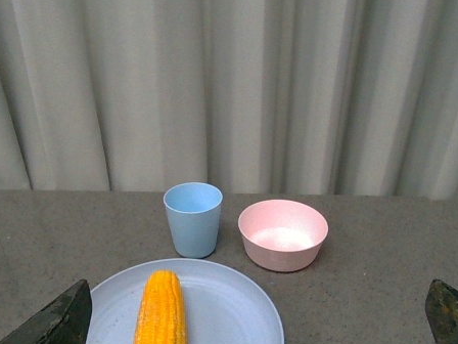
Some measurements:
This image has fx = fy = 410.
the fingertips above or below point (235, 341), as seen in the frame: above
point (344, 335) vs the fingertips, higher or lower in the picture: lower
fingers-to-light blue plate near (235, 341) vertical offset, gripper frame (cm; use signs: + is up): -27.4
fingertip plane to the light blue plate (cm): 21.9
